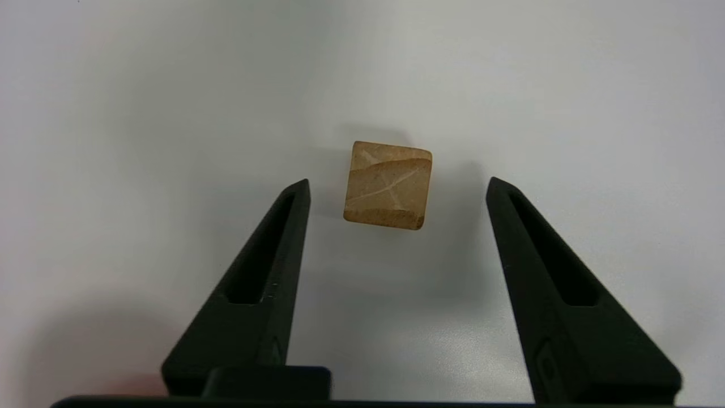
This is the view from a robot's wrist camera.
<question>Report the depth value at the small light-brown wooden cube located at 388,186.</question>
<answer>Approx. 11.1 centimetres.</answer>
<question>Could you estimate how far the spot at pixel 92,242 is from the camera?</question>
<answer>Approx. 15.2 centimetres.</answer>
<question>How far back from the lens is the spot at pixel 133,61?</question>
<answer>Approx. 15.0 centimetres.</answer>
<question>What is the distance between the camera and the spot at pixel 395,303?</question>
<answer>Approx. 14.4 centimetres.</answer>
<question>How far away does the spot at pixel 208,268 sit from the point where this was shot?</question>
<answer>Approx. 14.7 centimetres.</answer>
